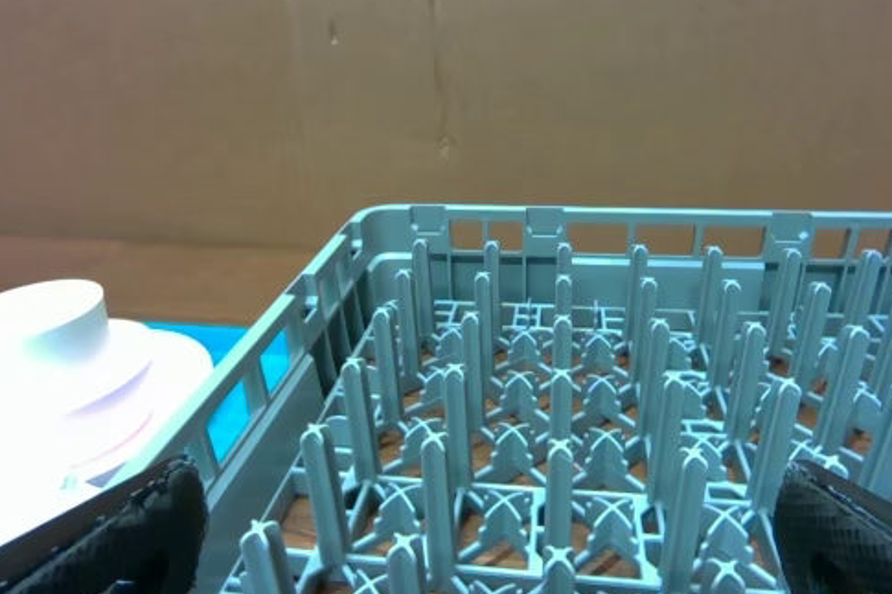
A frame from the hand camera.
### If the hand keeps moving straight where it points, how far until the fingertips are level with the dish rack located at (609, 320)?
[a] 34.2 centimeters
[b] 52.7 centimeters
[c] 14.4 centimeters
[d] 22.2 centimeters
[a] 34.2 centimeters

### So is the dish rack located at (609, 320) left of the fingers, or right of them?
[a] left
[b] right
[b] right

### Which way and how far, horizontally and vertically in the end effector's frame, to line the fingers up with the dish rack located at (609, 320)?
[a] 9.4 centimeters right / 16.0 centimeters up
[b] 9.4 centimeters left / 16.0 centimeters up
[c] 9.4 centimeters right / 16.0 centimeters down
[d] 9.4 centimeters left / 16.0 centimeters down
[c] 9.4 centimeters right / 16.0 centimeters down

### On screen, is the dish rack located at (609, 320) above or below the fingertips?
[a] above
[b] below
[a] above

